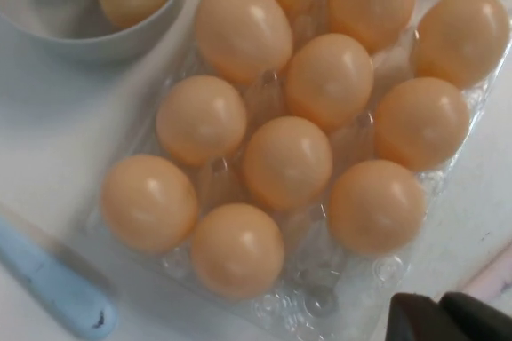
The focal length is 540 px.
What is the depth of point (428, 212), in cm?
29.8
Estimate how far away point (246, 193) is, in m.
0.277
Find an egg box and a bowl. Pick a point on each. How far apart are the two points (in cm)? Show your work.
Egg box: at (315, 123), depth ~ 27.5 cm
Bowl: at (72, 28), depth ~ 33.7 cm
Difference across the image ~ 15.7 cm
Depth difference = 33.7 - 27.5 = 6.2 cm
Total distance = sqrt(difference across the image**2 + depth difference**2) = sqrt(15.7**2 + 6.2**2) = 16.9 cm
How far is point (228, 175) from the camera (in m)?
0.273
